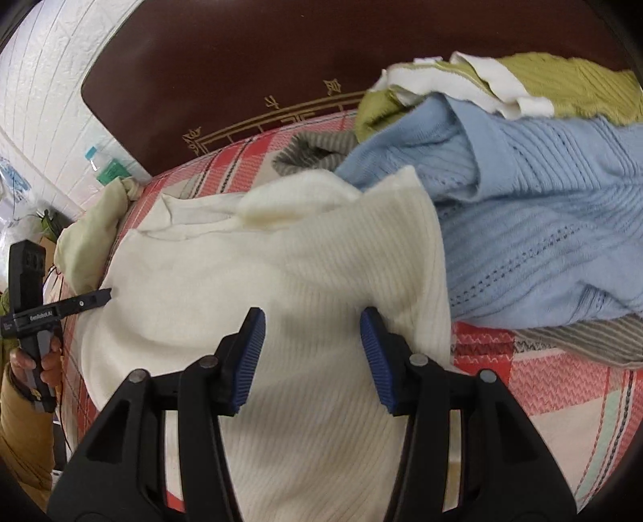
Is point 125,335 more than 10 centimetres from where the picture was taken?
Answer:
yes
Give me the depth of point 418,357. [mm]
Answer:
Point 418,357 sits about 74 millimetres away.
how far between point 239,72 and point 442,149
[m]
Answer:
My estimate is 0.218 metres.
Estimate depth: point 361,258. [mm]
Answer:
Approximately 107 millimetres.
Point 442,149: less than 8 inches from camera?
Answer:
yes
